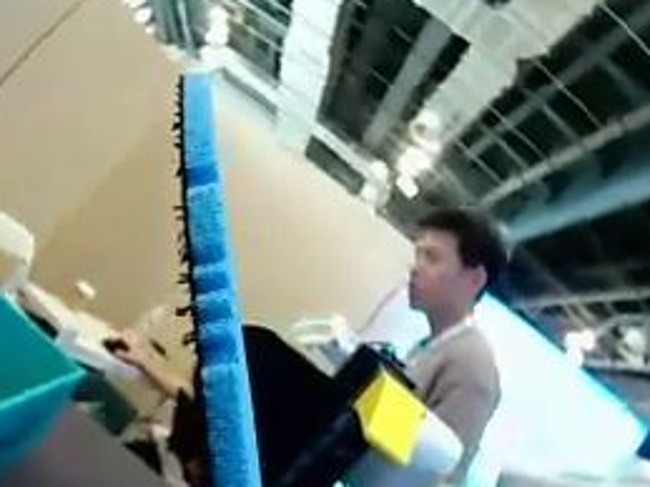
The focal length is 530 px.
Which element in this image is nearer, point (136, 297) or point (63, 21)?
point (63, 21)

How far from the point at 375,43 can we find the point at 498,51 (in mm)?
1948

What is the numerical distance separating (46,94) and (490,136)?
5.012m

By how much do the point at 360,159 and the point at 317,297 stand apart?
5.050 metres

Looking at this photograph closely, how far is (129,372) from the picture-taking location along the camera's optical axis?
174.7 cm

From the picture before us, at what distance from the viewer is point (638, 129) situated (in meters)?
4.524

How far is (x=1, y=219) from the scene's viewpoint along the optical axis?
2121 mm

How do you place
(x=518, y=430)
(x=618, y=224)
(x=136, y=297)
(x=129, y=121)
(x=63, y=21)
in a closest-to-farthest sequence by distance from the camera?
(x=518, y=430)
(x=63, y=21)
(x=136, y=297)
(x=129, y=121)
(x=618, y=224)

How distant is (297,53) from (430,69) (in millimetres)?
1642

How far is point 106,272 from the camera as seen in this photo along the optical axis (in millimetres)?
2429

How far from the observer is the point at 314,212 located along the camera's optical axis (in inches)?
98.88

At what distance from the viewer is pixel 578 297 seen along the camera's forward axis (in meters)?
6.281

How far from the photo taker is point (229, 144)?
262.6 centimetres

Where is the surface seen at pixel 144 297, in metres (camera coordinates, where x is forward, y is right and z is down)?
(2.383, -0.843, 0.235)

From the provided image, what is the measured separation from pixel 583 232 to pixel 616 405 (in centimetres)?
455.9

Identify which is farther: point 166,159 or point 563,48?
point 563,48

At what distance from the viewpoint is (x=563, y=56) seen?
4.580 metres

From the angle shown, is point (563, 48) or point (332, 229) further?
point (563, 48)

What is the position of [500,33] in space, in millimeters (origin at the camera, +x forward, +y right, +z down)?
(4216, 1526, -1886)

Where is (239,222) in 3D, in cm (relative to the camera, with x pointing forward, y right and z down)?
(249.9, -39.8, -10.6)

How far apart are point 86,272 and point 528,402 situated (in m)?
2.086

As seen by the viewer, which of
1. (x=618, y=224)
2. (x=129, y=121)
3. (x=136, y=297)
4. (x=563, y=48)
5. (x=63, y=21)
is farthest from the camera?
(x=618, y=224)

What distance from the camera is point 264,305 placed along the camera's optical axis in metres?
2.377
